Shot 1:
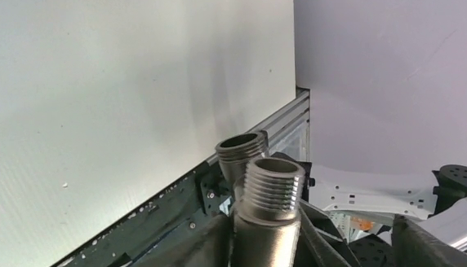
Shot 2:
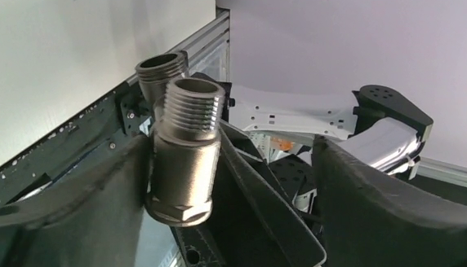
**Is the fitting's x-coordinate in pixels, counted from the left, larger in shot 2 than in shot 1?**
no

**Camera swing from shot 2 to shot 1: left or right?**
left

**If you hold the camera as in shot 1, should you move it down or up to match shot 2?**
down

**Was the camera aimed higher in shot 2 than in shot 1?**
no

